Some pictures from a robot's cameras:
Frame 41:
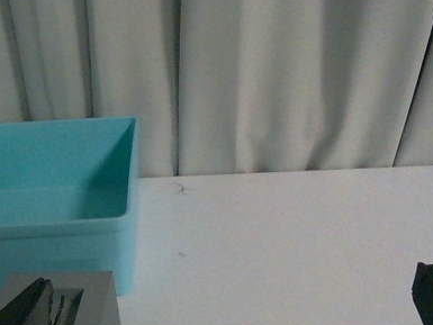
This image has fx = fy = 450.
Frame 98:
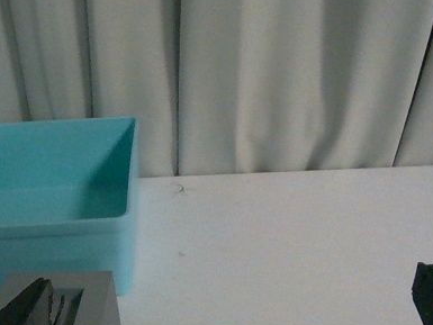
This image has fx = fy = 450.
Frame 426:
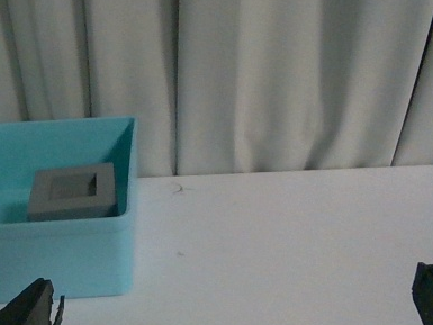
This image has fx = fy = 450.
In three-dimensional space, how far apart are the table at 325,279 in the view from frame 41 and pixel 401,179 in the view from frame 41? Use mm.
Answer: Straight line: 257 mm.
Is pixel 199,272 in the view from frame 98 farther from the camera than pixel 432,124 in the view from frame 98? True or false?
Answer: false
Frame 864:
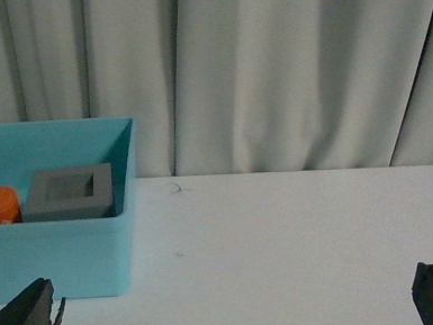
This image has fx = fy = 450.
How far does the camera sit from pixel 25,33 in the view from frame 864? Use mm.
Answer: 523 mm or so.
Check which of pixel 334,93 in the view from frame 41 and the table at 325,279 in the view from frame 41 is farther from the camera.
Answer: Pixel 334,93 in the view from frame 41 sits farther back.
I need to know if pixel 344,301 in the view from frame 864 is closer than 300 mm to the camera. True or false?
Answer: false
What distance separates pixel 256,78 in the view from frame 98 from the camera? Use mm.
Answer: Somewhere near 594 mm.
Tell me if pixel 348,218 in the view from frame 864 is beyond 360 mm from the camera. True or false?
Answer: true
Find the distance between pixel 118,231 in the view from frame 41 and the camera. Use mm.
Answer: Somewhere near 395 mm.
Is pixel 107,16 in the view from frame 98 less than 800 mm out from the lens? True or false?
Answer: true
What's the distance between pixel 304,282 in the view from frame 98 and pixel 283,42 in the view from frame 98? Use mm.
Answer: About 297 mm apart.
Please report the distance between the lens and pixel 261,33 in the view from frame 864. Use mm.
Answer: 567 mm.
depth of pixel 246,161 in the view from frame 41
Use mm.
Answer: About 661 mm from the camera.
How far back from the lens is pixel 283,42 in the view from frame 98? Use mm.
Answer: Pixel 283,42 in the view from frame 98 sits about 579 mm away.
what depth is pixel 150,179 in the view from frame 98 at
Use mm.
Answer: Approximately 649 mm.
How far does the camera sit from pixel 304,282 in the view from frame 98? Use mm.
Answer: Close to 473 mm.
